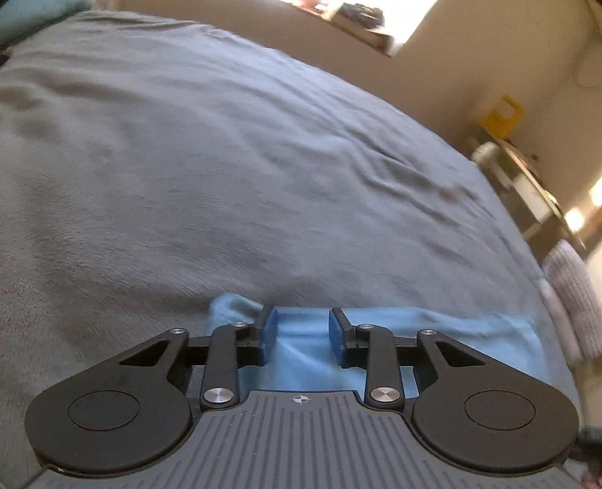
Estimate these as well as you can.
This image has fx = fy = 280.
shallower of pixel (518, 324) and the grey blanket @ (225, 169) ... the grey blanket @ (225, 169)
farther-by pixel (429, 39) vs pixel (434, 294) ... 82.4 cm
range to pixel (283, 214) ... 22.3 cm
